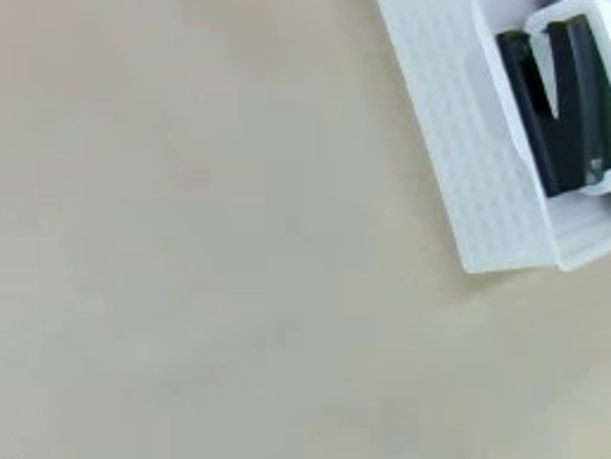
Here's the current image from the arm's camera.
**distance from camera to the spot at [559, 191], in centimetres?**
58.5cm

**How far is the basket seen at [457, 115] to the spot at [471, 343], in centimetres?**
13.5cm

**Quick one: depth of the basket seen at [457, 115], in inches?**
19.5in

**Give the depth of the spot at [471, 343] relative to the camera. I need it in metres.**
0.507m

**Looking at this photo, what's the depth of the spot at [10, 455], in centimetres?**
32.2cm

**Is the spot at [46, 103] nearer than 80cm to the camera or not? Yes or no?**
yes

